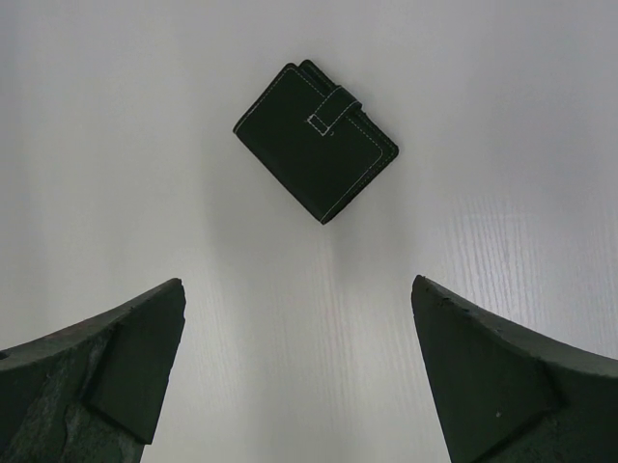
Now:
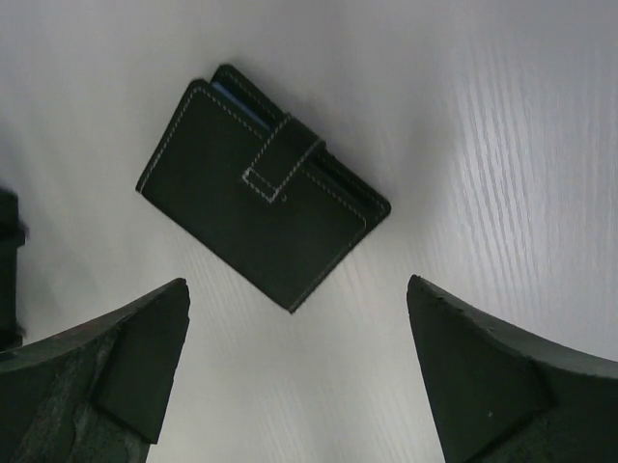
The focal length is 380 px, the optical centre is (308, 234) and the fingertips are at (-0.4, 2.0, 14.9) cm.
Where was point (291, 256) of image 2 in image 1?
[330, 176]
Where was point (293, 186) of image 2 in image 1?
[338, 126]
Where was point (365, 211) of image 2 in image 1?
[383, 147]
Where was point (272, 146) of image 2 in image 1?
[329, 101]
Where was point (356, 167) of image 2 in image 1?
[379, 123]
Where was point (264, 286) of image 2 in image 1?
[305, 202]
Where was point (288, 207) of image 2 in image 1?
[332, 142]
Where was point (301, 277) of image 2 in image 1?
[335, 193]
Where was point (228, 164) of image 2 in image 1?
[299, 112]
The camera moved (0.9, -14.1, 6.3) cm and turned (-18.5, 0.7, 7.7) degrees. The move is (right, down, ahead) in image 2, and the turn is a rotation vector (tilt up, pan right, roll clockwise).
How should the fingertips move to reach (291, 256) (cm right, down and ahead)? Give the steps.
Match in image 1: (330, 176)
Lens distortion: small
Corrected for the turn = (330, 176) rotated by (18.5, -0.7, -7.7) degrees = (310, 37)
Parallax in y = 37 - 256 = -219 px
Pixels from centre = 37 - 234 = -197 px
Depth = (focal length × move down - pixels from centre × move ahead) / parallax = (380 × (-14.1) - (-197) × 6.3) / (-219) = (-5358 - (-1241.1)) / (-219) = -4116.9 / (-219) = 18.8 cm
Right of the camera = (x - centre x) × depth / focal length = (291 - 308) × 18.8 / 380 = -0.8 cm
Down from the camera = (y - centre y) × depth / focal length = (256 - 234) × 18.8 / 380 = 1.1 cm
From the fingertips = (right, down, depth) - fingertips = (-0.8, 1.1, 18.8) - (-0.4, 2.0, 14.9) = (-0.4, -0.9, 3.9) cm
If I closed now, would that point be between the fingertips? no
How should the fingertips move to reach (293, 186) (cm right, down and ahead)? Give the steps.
Match in image 1: (338, 126)
Lens distortion: small
Corrected for the turn = (338, 126) rotated by (18.5, -0.7, -7.7) degrees = (312, -29)
Parallax in y = -29 - 186 = -215 px
Pixels from centre = -29 - 234 = -263 px
Depth = (focal length × move down - pixels from centre × move ahead) / parallax = (380 × (-14.1) - (-263) × 6.3) / (-215) = (-5358 - (-1656.9)) / (-215) = -3701.1 / (-215) = 17.2 cm
Right of the camera = (x - centre x) × depth / focal length = (293 - 308) × 17.2 / 380 = -0.7 cm
Down from the camera = (y - centre y) × depth / focal length = (186 - 234) × 17.2 / 380 = -2.2 cm
From the fingertips = (right, down, depth) - fingertips = (-0.7, -2.2, 17.2) - (-0.4, 2.0, 14.9) = (-0.3, -4.2, 2.3) cm
If I closed now, would that point be between the fingertips? no
